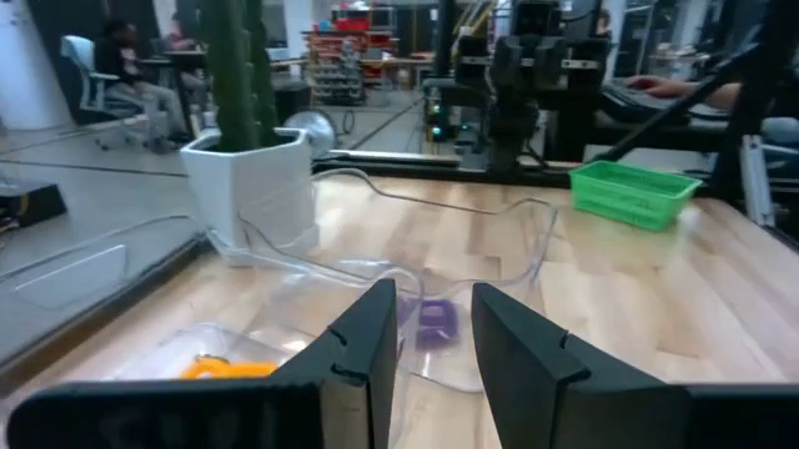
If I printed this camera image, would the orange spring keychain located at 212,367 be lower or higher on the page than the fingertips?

lower

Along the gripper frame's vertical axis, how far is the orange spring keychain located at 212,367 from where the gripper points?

down 12.8 cm

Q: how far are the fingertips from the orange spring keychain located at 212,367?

22.9 cm

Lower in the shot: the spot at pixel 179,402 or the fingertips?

the spot at pixel 179,402

